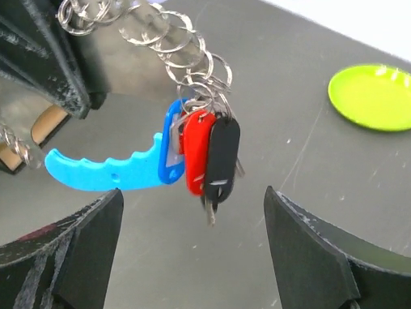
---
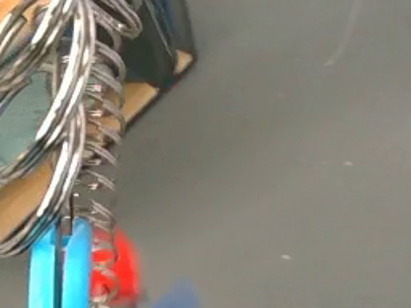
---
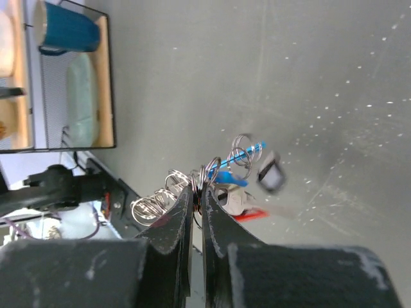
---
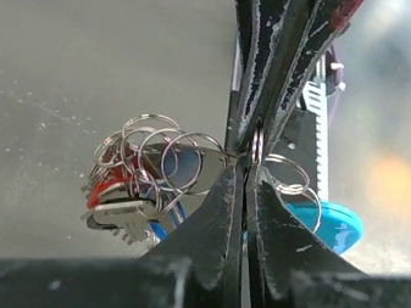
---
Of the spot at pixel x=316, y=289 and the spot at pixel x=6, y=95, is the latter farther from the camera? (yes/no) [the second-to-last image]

yes

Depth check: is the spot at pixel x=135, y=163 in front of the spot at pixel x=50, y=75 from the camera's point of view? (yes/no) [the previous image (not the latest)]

yes

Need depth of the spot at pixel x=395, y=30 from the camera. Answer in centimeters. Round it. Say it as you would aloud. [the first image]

fifty-nine centimetres

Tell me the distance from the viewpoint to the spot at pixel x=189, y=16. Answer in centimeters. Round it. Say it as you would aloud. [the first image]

seventy-four centimetres

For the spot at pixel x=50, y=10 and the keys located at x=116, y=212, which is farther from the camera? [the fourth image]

the spot at pixel x=50, y=10

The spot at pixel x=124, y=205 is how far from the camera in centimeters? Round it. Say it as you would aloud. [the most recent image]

eighteen centimetres

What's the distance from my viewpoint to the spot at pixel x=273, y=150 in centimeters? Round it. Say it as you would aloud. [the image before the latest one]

thirty centimetres

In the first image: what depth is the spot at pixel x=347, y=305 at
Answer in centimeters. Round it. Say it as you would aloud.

seven centimetres

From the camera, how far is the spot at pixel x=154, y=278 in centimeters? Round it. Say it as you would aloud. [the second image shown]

fifty-two centimetres

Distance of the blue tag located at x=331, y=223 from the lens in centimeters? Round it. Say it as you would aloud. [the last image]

nineteen centimetres

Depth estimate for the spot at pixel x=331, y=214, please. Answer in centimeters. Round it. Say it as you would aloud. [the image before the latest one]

twenty-six centimetres

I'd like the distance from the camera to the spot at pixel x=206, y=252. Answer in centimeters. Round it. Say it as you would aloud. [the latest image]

eight centimetres

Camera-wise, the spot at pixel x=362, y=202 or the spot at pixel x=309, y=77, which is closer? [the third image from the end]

the spot at pixel x=362, y=202

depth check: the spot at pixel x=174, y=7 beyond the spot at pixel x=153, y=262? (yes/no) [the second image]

yes

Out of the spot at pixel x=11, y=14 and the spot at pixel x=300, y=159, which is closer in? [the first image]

the spot at pixel x=11, y=14

